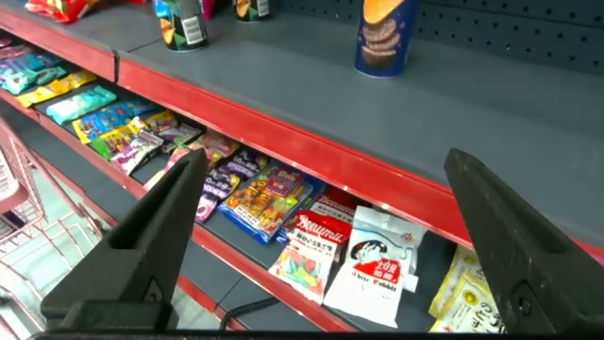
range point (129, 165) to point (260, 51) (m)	0.624
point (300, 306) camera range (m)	0.617
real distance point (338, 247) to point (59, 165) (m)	1.528
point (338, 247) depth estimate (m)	0.633
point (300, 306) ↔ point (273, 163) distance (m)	0.371
